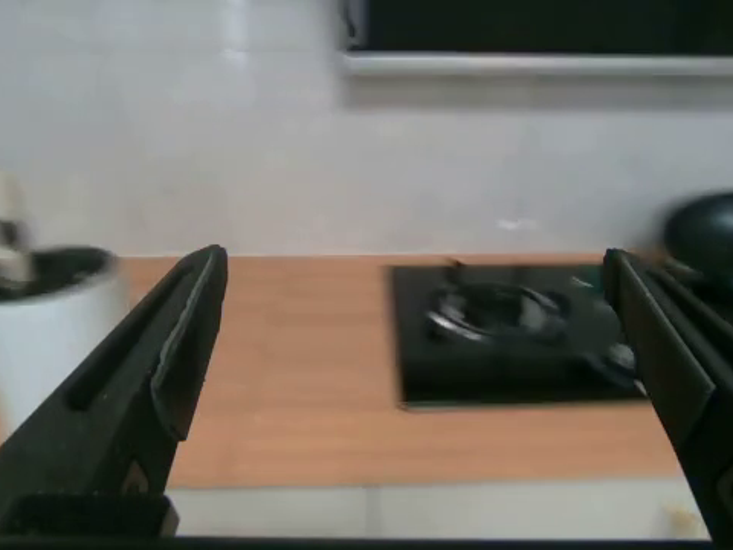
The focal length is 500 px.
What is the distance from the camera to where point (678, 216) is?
0.926m

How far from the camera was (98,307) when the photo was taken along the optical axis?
0.520m

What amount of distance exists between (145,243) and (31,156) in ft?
0.852

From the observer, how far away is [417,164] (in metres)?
1.000

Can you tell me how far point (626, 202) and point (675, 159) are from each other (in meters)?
0.127

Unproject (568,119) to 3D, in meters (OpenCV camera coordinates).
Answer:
(0.402, -0.308, 0.972)

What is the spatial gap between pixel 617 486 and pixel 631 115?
0.733 m

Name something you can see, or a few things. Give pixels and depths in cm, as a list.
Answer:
- holder (32,336): 47.5 cm

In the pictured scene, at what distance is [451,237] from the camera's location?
1.077 m

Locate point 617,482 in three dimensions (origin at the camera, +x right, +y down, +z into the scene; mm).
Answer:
(296, 244, 573)

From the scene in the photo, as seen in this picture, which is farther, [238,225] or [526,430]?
[238,225]

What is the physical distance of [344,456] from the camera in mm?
564

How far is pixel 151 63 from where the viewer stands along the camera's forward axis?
35.36 inches

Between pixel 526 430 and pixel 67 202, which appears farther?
pixel 67 202

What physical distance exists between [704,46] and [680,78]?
10.7 centimetres

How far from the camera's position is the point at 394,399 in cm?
64.5

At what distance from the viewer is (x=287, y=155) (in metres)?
0.980
